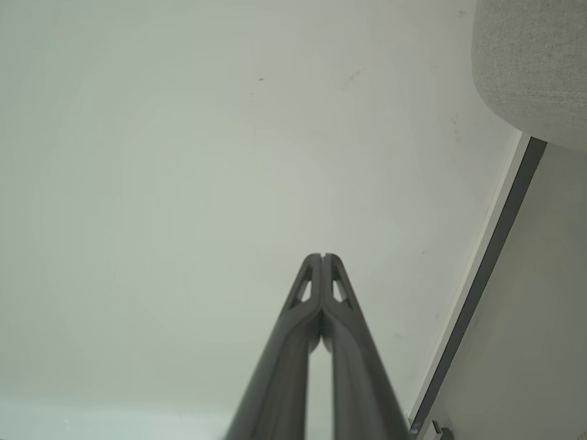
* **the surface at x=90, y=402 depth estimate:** 94 cm
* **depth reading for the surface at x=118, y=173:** 66 cm
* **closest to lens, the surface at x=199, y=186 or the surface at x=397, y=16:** the surface at x=397, y=16
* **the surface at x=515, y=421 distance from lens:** 57 cm
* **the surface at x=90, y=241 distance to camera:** 73 cm
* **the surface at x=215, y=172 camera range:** 64 cm
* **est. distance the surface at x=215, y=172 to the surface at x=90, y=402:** 89 cm
